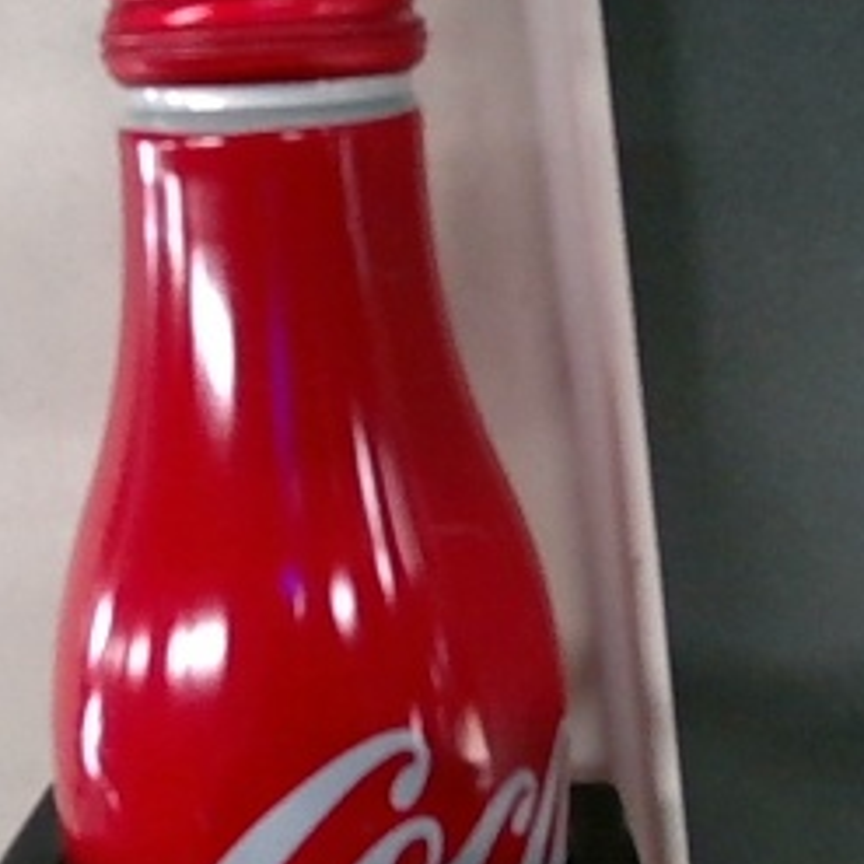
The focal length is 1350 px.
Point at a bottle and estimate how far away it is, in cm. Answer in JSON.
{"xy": [309, 673], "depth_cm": 11.1}
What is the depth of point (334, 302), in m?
0.11
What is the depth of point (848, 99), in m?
0.15
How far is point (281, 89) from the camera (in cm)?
10.9
